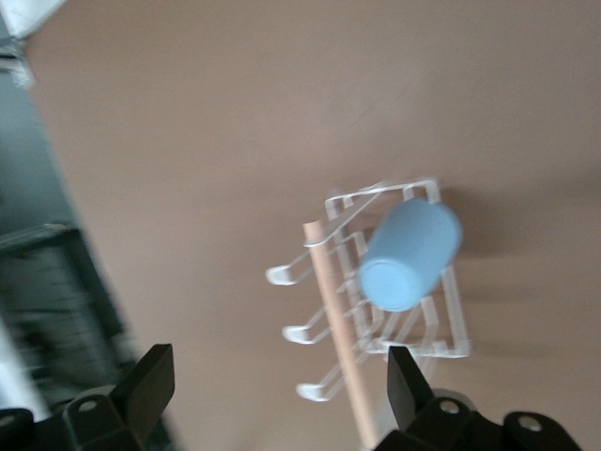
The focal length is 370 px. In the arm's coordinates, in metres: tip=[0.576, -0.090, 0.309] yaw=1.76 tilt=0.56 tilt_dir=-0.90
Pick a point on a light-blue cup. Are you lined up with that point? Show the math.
Light-blue cup: at (410, 255)
Going straight down, the gripper lands at: (386, 247)
Offset right in the image ≈ 0.021 m
Offset up in the image ≈ -0.003 m
Image right, in the arm's axes = (cos(yaw), sin(yaw)) = (cos(1.76), sin(1.76)) = (-0.188, 0.982)
Image up, in the arm's axes = (-sin(yaw), cos(yaw)) = (-0.982, -0.188)
Move = offset right · image right + offset up · image up = 0.021 · (-0.188, 0.982) + (-0.003) · (-0.982, -0.188) = (-0.001, 0.021) m
Target = tip + move = (0.576, -0.090) + (-0.001, 0.021) = (0.575, -0.069) m
Distance to move = √((-0.001)² + 0.021²) = 0.021 m
Lined up (within 0.02 m)? 0.021 ≥ 0.02, so no
